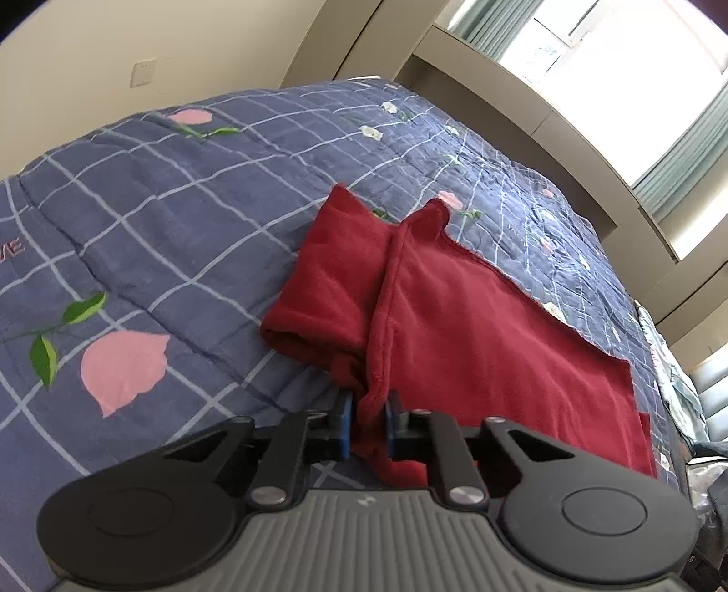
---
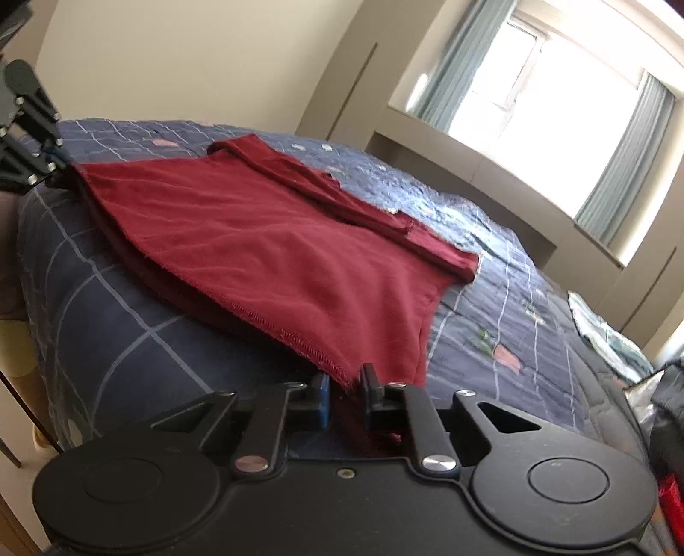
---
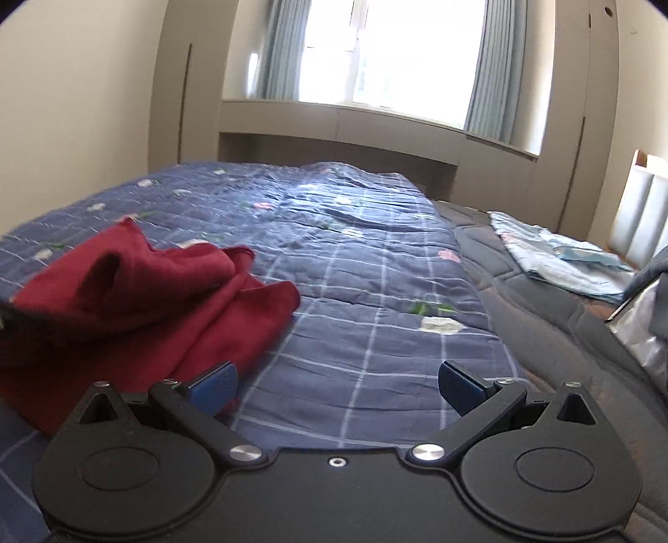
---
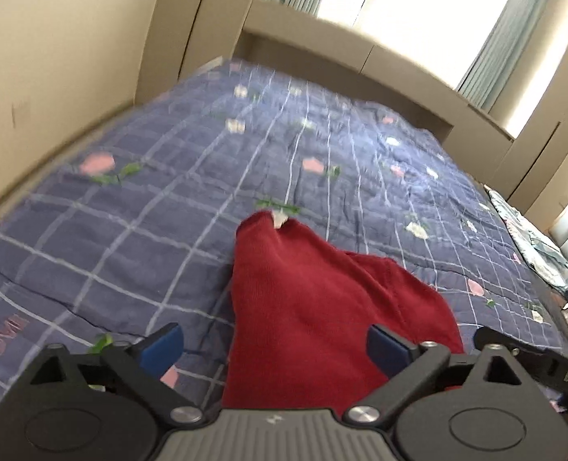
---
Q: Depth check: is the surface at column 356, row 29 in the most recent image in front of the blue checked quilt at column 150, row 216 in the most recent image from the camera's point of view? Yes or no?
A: no
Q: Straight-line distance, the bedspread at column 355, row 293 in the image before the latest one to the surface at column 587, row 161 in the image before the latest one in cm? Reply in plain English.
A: Approximately 191.4cm.
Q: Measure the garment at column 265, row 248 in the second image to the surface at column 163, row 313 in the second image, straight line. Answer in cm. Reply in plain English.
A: Estimated: 10.4cm.
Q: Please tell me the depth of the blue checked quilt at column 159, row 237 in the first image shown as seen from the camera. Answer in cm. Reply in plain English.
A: Close to 17.5cm.
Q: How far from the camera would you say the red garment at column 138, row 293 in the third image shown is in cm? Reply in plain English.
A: I'd estimate 16.3cm.
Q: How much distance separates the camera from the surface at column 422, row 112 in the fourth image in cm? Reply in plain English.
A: About 166.3cm from the camera.
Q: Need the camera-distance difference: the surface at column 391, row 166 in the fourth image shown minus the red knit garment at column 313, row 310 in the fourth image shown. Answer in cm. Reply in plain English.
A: Looks like 50.9cm.
